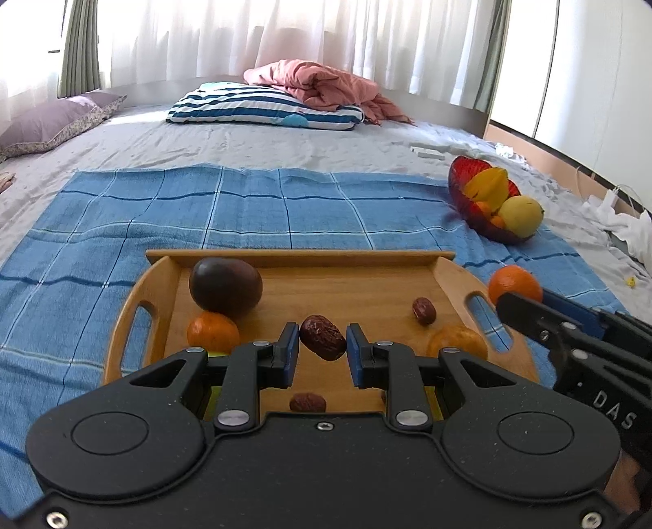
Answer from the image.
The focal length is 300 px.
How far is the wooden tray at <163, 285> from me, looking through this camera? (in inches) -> Roughly 10.4 in.
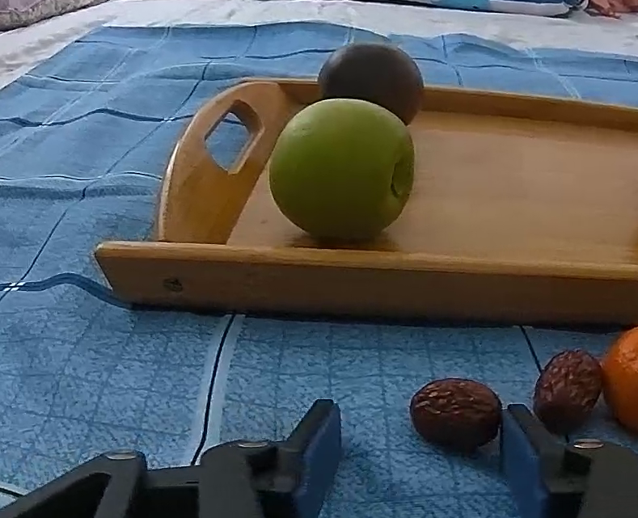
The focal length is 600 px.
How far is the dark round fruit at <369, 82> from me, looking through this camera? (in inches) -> Roughly 13.0 in.
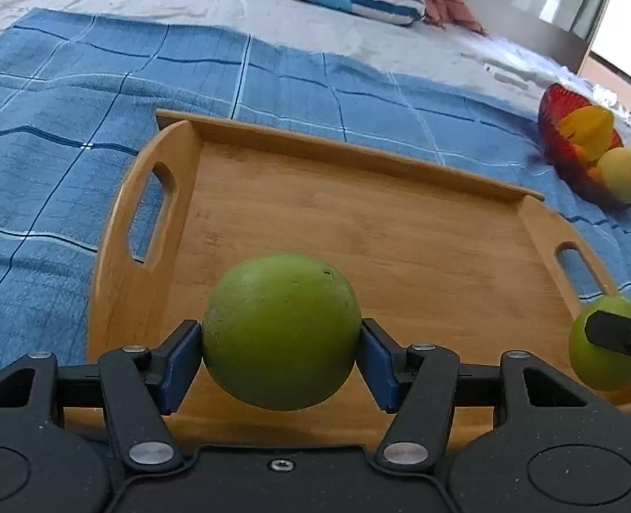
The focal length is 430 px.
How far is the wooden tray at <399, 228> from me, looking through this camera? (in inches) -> Roughly 12.4 in.
